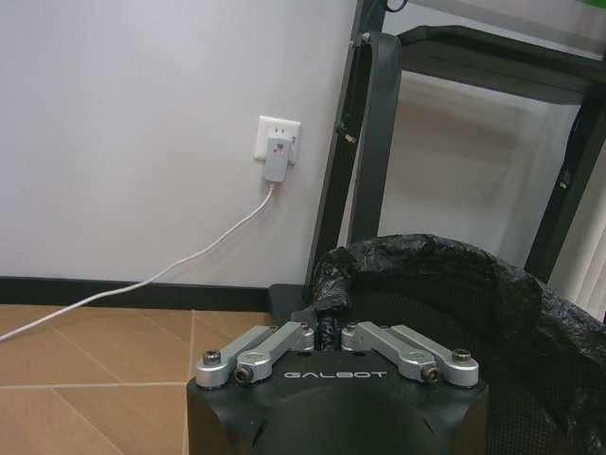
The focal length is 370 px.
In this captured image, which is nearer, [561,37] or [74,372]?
[74,372]

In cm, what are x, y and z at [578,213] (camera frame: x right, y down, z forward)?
(62.5, -4.2, 84.2)

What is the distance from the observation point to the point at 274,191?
0.779 meters

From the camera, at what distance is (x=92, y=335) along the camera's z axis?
69.3 cm

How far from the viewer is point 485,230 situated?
93.4cm

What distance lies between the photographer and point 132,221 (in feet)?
2.425

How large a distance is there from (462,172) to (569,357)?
0.699m

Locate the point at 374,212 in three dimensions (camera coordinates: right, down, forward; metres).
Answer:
(0.102, -0.028, 0.537)

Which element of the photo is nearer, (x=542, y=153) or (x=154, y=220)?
(x=154, y=220)

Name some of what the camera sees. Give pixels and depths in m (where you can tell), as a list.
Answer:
- trash bin (445, 295): 0.264 m
- white cord (204, 251)
- wall socket (264, 138): 0.729 m

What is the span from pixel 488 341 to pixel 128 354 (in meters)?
0.615

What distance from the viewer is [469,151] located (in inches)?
33.42

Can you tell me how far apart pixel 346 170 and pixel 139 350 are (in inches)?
19.53

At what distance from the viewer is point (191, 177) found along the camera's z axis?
2.409 feet

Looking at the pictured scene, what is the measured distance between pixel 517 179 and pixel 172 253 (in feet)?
2.703

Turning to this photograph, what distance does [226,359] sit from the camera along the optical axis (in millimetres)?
141

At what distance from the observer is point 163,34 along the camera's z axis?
641mm

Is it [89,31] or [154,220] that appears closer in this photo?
[89,31]
